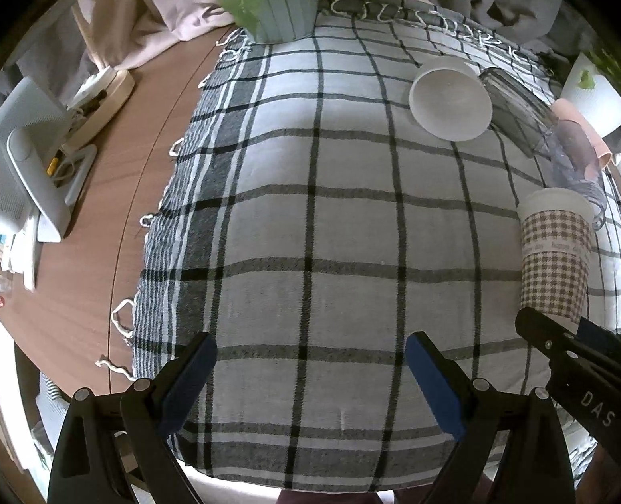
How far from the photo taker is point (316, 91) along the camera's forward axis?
20.1 centimetres

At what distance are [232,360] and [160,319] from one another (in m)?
0.065

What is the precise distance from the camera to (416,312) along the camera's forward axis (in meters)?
0.142

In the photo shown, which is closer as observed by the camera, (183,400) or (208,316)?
(183,400)

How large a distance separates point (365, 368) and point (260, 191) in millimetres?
139

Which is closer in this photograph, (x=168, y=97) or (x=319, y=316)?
(x=319, y=316)

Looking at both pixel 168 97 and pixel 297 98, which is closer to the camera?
pixel 297 98

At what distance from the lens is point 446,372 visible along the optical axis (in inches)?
2.79

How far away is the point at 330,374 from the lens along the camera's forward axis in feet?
0.444

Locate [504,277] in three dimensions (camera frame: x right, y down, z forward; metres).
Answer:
(0.148, 0.017, 0.143)

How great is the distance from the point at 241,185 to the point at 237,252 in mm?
52

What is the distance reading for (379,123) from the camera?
184mm

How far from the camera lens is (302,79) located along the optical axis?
0.210 metres

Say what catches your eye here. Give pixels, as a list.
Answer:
- white fan (26, 154)

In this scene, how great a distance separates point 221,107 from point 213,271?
167 millimetres

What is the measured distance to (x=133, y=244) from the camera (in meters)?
0.175

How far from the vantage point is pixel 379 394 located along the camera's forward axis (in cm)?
12.9

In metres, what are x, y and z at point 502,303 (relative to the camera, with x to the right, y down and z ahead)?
(0.143, 0.036, 0.138)
